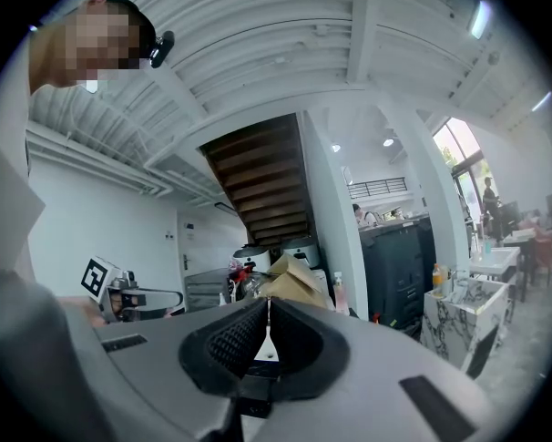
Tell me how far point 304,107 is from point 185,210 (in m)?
2.92

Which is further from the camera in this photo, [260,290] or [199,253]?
[199,253]

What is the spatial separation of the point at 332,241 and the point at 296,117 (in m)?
1.62

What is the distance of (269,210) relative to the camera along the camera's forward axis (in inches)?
99.12

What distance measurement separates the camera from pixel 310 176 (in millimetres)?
2229

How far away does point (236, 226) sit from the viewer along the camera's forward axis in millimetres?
4536

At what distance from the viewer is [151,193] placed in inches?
73.04

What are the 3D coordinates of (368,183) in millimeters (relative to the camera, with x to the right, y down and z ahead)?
(4103, -1689, 5399)

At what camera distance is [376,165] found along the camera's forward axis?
16.663ft

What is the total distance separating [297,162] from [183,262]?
277.6cm

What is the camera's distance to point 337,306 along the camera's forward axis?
0.66 meters

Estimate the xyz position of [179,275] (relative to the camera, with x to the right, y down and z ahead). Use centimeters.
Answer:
(-186.2, 104.8, 220.3)

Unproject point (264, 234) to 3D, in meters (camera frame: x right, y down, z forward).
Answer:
(-0.243, 0.292, 2.902)

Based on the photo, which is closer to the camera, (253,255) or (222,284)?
(222,284)

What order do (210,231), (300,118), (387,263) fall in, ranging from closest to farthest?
(387,263), (300,118), (210,231)

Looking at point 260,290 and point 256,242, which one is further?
point 256,242

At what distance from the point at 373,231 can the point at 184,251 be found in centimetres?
312.0

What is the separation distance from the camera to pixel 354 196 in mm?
5528

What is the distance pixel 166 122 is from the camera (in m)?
1.14

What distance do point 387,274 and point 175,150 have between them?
2.58 m

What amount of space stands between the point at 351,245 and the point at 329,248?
2.766 ft

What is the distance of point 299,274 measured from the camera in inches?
32.07

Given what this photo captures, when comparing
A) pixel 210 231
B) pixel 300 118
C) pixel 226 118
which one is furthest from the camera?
pixel 210 231
